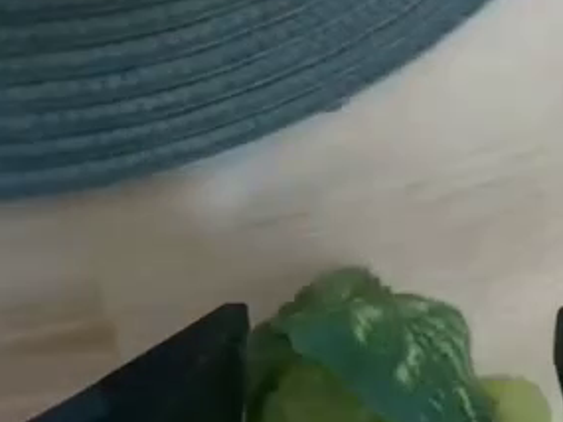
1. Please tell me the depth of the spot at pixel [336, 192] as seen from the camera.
Approx. 14.5 cm.
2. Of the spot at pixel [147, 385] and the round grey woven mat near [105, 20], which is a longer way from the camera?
The round grey woven mat near [105, 20].
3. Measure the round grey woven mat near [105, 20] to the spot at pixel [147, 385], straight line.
Approx. 7.9 cm.
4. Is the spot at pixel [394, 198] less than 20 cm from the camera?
Yes.
